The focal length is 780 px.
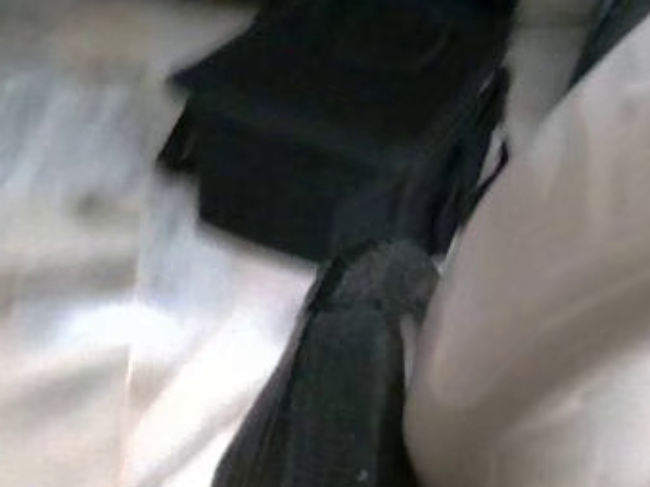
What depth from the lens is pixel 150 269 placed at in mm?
1079

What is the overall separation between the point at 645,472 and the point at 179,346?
0.957 meters

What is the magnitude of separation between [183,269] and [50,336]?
0.189 m

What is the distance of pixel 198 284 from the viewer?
3.479 ft

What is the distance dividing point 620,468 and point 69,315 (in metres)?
1.022

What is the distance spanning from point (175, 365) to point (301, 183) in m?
0.273

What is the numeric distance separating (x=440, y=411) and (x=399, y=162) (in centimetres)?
83.6

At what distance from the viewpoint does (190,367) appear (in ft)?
3.154

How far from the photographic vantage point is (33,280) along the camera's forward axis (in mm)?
1057

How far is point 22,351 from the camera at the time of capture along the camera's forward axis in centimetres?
97.2

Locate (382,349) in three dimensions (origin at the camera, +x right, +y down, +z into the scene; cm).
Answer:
(0.5, 0.9, 6.5)

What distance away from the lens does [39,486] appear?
2.794ft

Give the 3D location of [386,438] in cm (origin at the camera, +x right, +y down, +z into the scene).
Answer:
(0.5, 1.5, 6.0)

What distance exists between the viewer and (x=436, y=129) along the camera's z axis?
0.941m

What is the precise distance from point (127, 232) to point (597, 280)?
3.644 ft

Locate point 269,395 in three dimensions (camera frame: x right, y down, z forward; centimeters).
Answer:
(-0.5, 1.3, 6.7)

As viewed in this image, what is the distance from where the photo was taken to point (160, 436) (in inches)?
35.18

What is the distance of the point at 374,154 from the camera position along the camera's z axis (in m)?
0.889
